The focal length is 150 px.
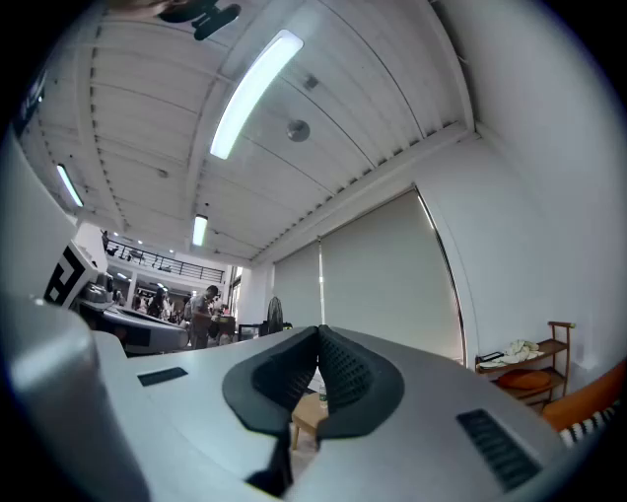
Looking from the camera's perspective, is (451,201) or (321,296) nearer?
(451,201)

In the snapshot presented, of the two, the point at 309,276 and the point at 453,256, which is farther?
the point at 309,276

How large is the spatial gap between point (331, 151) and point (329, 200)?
924 mm

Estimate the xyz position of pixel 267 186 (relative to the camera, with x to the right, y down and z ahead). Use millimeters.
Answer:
(-739, -1025, 2239)

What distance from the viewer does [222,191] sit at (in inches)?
87.81

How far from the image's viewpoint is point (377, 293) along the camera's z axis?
1820 millimetres

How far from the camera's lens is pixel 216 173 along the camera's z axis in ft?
6.161

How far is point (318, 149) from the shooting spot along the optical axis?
1703 mm

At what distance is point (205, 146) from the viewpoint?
1386 millimetres

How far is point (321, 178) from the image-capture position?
2134mm

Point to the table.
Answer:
[305,412]

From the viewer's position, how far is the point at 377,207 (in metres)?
2.150

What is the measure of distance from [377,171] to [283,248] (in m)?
2.628

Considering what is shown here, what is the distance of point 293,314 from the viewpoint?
119.67 inches

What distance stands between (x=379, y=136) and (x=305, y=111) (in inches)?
37.37

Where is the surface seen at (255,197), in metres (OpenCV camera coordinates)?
(-1.007, -0.923, 2.435)

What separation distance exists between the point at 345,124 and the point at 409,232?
152.3 centimetres

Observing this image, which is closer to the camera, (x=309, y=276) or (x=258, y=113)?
(x=258, y=113)
